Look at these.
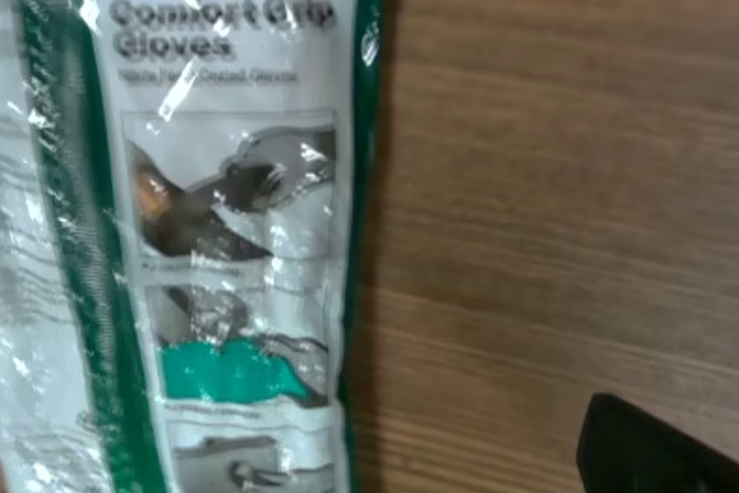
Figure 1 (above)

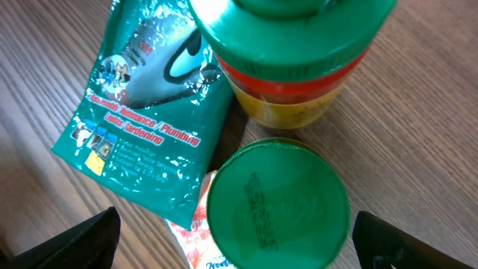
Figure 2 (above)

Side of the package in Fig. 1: left.
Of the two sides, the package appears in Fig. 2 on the left.
